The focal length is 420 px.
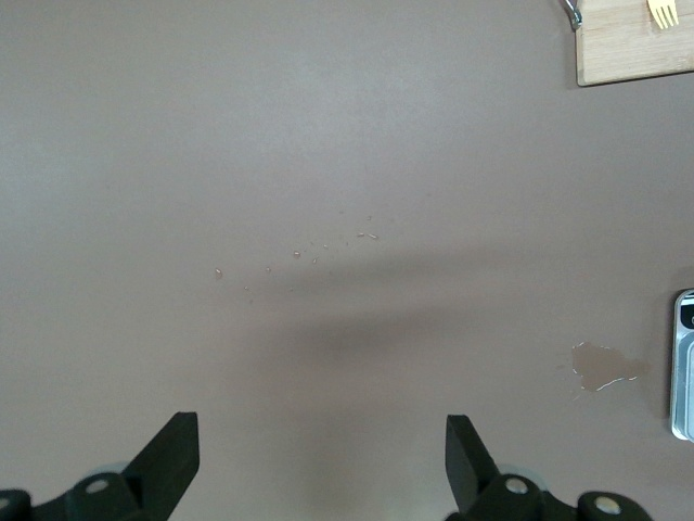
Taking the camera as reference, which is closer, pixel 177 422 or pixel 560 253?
pixel 177 422

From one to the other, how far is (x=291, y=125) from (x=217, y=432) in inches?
16.89

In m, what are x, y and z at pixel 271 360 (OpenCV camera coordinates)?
(-0.106, 0.128, 0.564)

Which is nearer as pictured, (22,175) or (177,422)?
(177,422)

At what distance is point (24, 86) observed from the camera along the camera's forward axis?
1.629 feet

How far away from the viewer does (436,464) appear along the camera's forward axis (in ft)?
1.941

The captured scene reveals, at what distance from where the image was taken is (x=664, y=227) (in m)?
0.512

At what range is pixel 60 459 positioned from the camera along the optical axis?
0.608 metres

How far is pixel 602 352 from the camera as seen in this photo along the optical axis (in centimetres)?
54.9

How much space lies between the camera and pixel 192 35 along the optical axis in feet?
1.572

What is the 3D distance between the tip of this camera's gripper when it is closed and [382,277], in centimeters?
37.7

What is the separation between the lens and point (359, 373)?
0.565 meters

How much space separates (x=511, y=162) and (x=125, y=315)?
53.0 cm

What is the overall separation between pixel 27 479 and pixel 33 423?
9.3cm

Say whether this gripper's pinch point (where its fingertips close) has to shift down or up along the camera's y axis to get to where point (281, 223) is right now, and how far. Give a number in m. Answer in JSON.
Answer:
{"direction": "up", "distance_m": 0.115}

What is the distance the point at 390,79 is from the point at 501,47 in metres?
0.129

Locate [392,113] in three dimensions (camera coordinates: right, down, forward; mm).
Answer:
(49, -178, 492)

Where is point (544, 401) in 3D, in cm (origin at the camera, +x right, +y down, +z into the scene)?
(26.4, 18.4, 56.6)

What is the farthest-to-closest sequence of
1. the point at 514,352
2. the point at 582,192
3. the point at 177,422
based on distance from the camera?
the point at 514,352, the point at 582,192, the point at 177,422

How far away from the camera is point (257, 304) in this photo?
54.8 centimetres

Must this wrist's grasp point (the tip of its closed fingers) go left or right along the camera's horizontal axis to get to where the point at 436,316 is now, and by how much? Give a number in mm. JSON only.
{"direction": "right", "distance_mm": 122}

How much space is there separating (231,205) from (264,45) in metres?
0.190

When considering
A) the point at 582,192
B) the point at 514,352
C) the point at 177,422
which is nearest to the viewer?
the point at 177,422

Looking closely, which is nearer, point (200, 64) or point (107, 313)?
point (200, 64)

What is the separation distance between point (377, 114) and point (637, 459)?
58.6 centimetres

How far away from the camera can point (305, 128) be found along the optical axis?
498mm

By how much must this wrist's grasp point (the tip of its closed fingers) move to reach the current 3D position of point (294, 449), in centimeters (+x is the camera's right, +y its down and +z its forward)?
(-6.9, 19.9, 42.9)
